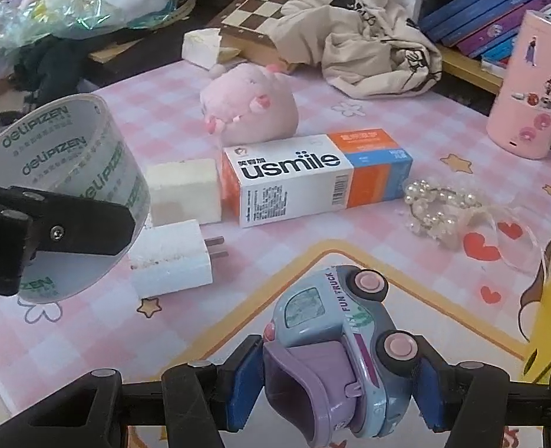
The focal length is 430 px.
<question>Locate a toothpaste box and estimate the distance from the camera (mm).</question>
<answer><316, 176>, 322 millimetres</answer>
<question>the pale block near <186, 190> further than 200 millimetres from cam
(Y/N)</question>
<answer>Y</answer>
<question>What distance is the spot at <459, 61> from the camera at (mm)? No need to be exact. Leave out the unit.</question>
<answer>566</answer>
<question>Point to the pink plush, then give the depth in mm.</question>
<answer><251, 111>, 319 millimetres</answer>
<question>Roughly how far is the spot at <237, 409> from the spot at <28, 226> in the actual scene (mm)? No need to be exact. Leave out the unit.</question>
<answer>66</answer>
